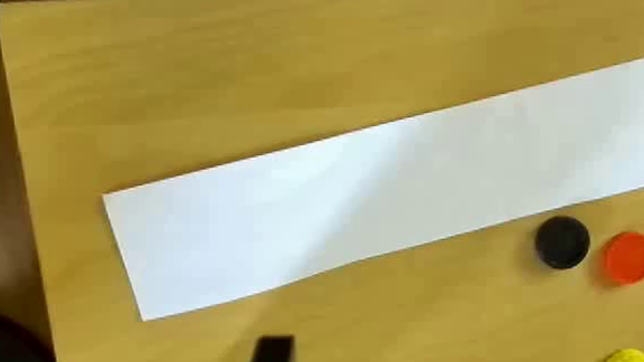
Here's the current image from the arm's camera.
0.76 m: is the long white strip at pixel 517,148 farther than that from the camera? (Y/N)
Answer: N
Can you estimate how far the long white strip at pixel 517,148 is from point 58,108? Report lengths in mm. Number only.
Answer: 249
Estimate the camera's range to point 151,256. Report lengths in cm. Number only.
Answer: 45.3
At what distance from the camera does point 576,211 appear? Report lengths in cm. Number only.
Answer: 47.7
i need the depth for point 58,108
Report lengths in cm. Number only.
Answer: 43.6
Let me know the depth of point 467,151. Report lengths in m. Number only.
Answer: 0.463
